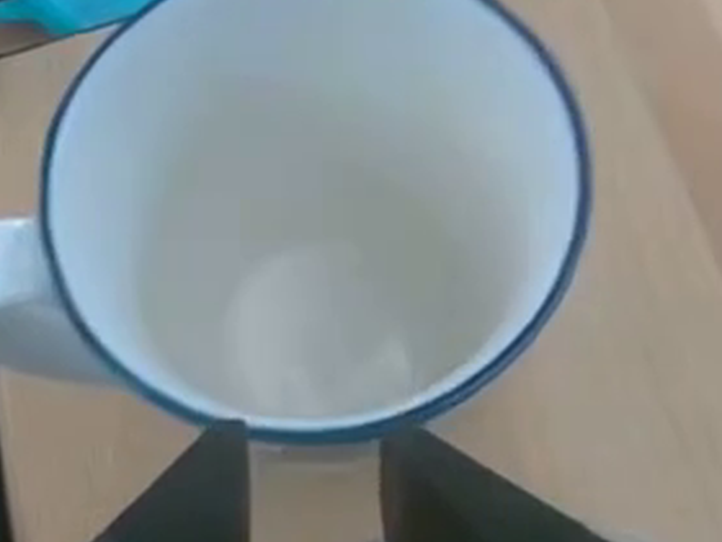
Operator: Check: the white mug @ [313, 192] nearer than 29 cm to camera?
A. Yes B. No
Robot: A.
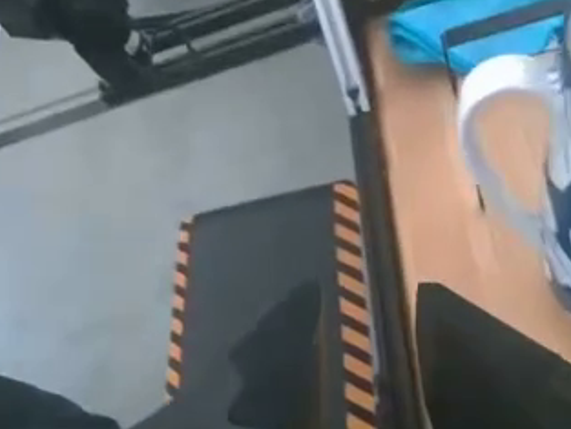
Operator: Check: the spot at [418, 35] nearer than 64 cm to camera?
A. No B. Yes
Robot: B.
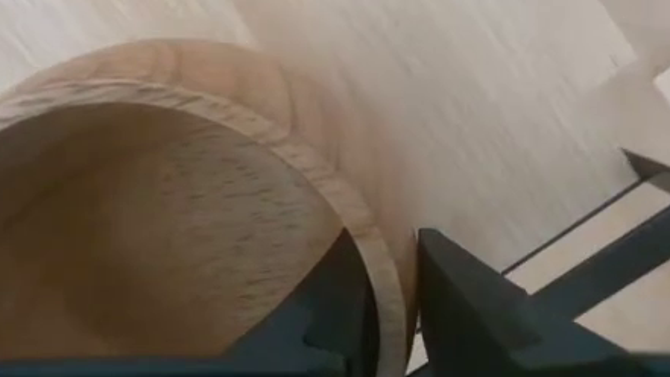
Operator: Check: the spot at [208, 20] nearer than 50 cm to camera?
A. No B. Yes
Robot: B.
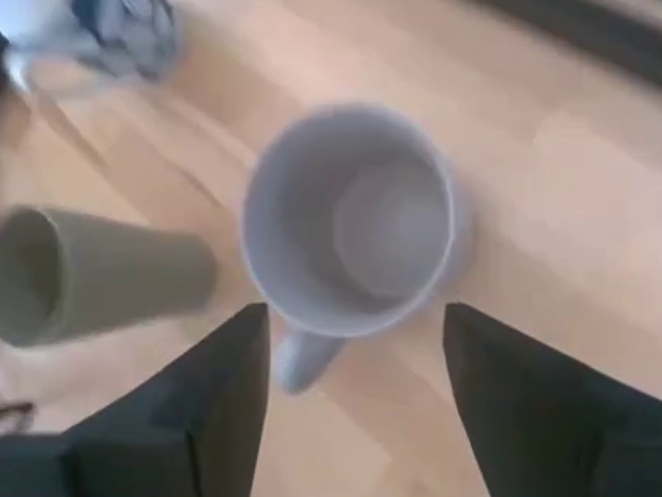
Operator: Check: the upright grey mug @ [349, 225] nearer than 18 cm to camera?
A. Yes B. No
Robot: B.
